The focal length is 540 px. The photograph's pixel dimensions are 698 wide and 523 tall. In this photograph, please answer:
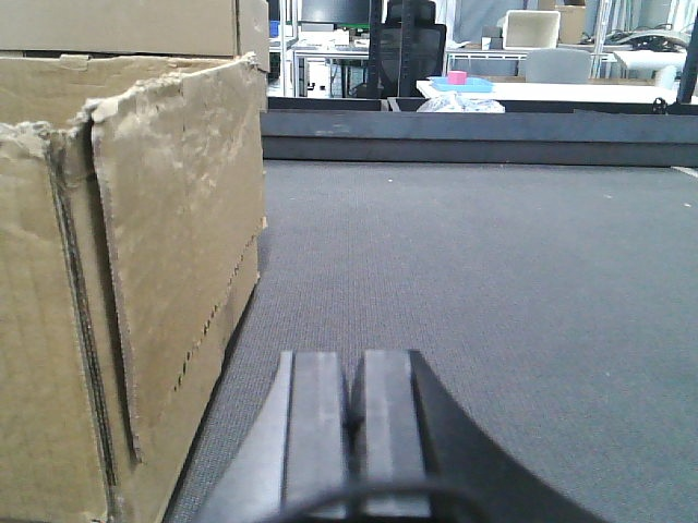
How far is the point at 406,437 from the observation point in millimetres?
85

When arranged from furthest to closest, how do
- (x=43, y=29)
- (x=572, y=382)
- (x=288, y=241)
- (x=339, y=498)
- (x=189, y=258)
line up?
(x=43, y=29) > (x=288, y=241) > (x=572, y=382) > (x=189, y=258) > (x=339, y=498)

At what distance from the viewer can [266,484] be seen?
0.07 metres

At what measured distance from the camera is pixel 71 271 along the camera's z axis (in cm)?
16.9

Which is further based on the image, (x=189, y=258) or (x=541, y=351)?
(x=541, y=351)

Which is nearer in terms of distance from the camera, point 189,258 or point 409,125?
point 189,258

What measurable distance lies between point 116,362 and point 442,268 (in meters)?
0.38

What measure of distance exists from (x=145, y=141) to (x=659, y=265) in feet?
1.72

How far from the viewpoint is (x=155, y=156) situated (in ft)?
0.70

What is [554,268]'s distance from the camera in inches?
21.01

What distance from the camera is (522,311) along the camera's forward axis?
45.6 centimetres

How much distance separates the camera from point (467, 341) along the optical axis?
0.41 metres

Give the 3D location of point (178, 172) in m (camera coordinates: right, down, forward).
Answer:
(-0.076, -0.031, 0.242)

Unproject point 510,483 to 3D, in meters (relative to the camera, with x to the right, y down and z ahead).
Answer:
(0.021, 0.031, 0.070)

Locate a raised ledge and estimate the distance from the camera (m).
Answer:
[480,121], 0.886 m

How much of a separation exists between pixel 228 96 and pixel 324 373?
26.4cm

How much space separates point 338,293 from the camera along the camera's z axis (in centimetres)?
48.2

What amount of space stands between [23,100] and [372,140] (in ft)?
1.82
